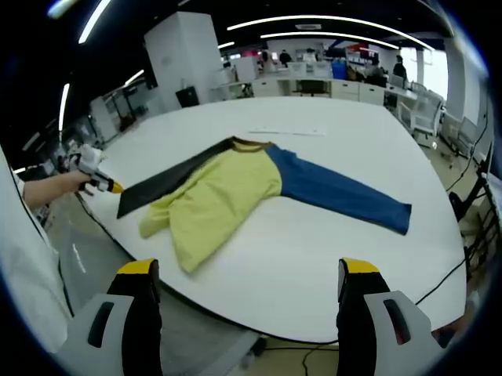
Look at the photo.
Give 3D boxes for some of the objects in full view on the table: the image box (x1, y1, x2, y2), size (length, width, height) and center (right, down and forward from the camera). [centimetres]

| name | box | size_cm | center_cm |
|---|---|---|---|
| yellow and blue shirt | [139, 138, 411, 272] | [58.0, 40.4, 2.9] | [6.6, 3.3, 31.3] |

